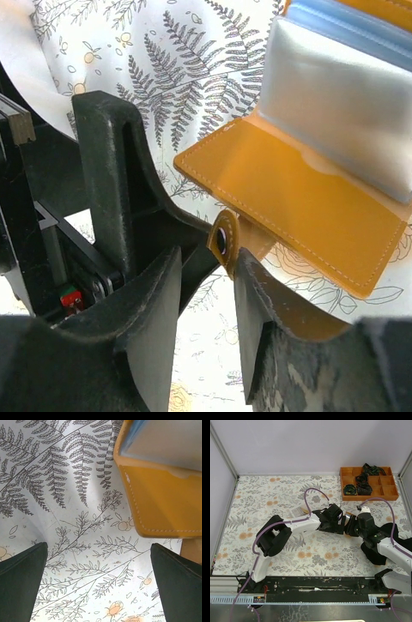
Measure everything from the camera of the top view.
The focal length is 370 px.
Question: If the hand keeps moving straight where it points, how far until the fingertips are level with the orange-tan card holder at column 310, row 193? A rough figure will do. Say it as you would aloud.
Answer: Thirty-four millimetres.

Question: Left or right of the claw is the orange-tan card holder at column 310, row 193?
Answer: Right.

